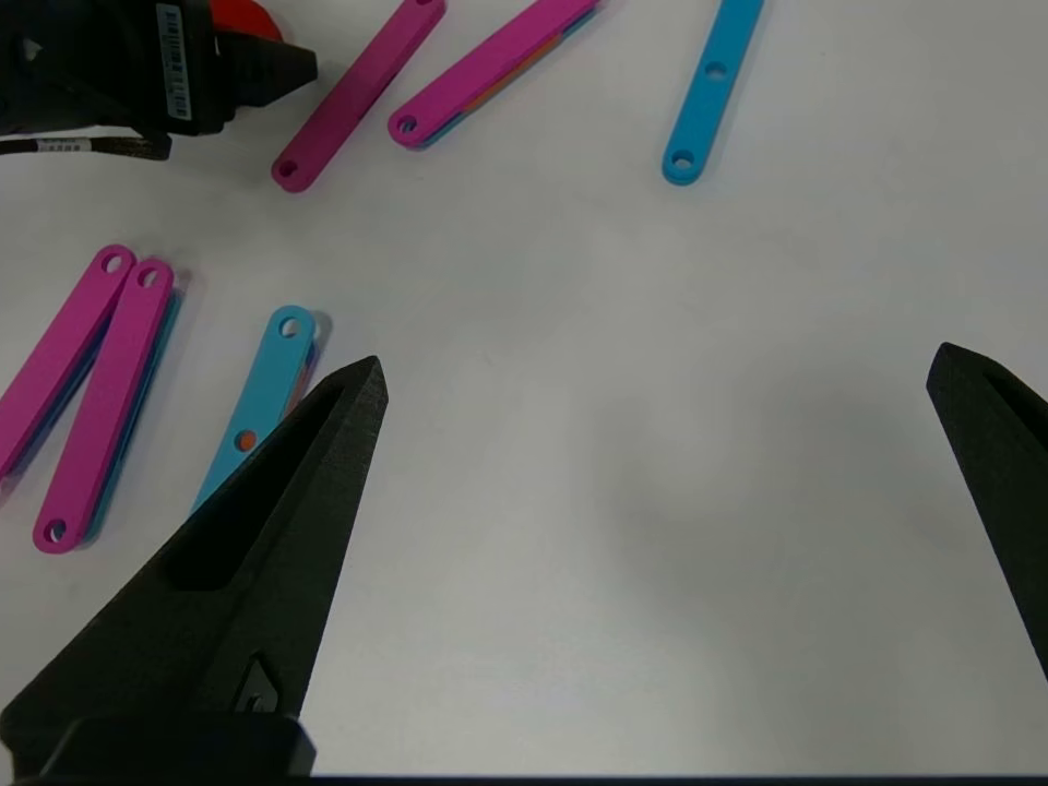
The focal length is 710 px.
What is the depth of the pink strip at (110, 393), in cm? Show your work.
Physical span ~ 12.8 cm
Endpoints: (53, 552), (158, 260)
Span in pixels = sqrt((158 - 53)**2 + (552 - 260)**2) = 310 px
Depth = focal length * physical span / span in pixels = 710 * 12.8 / 310 = 29.3 cm
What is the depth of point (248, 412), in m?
0.287
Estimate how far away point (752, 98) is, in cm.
32.7
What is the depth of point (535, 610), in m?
0.265
